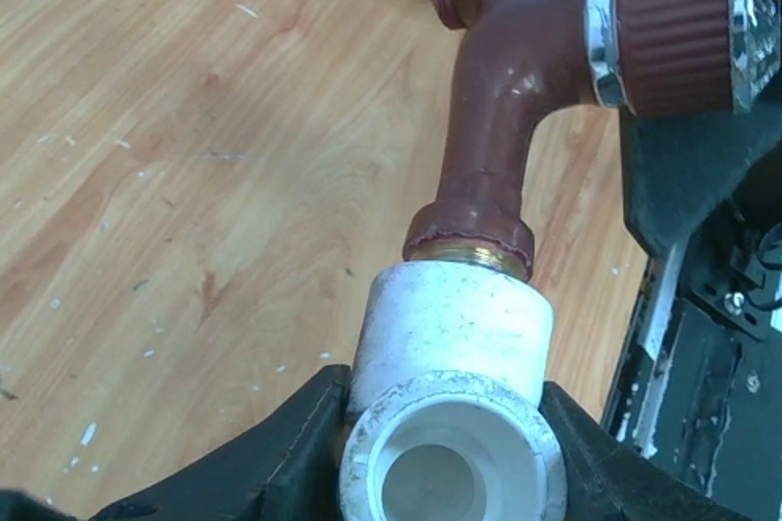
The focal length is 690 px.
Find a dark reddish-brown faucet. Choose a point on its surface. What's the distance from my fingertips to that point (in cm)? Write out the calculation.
Where the fingertips would meet: pixel (442, 389), depth ~ 14.9 cm
Dark reddish-brown faucet: pixel (503, 107), depth ~ 13.5 cm
Ahead = object depth - fingertip depth = 13.5 - 14.9 = -1.4 cm
Right of the fingertips ~ 1.2 cm
Down from the fingertips ~ -5.7 cm
Straight-line distance = sqrt(ahead**2 + right**2 + down**2) = sqrt((-1.4)**2 + 1.2**2 + (-5.7)**2) = 6.0 cm
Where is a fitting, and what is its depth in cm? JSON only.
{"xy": [454, 464], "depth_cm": 10.6}
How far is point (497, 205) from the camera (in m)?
0.135
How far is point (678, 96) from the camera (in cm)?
13.3
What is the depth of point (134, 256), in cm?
28.9
